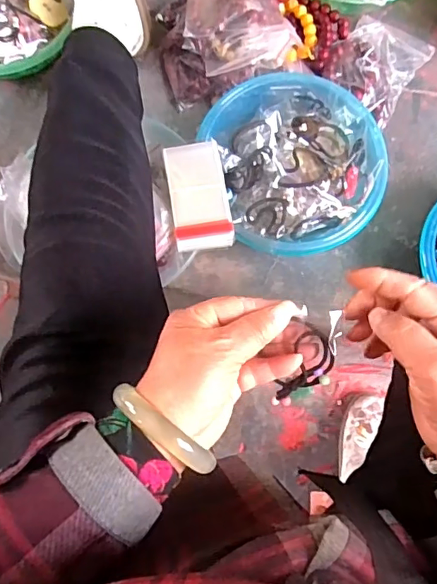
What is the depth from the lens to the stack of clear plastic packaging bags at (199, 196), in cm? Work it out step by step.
Edge pixels: (190, 143), (208, 248)
Physical size parallel to the image plane ≈ 12.1 cm
Size in pixels = √((208 − 190)² + (248 − 143)²) = 107 px
Focal length ≈ 500 px
Depth = focal length × physical size / size in pixels = 500 × 12.1 / 107 = 56.5 cm
